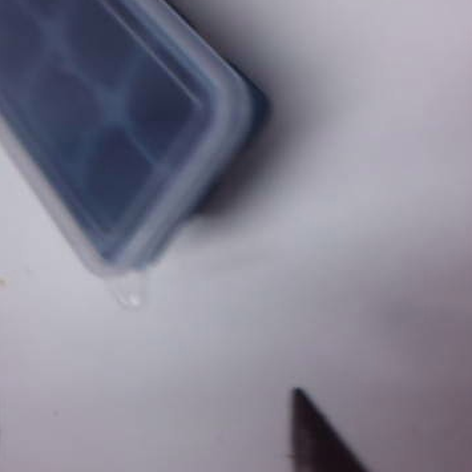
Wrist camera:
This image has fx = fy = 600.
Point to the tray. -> (245, 115)
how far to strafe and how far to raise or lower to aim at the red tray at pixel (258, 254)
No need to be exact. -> no red tray visible
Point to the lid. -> (76, 124)
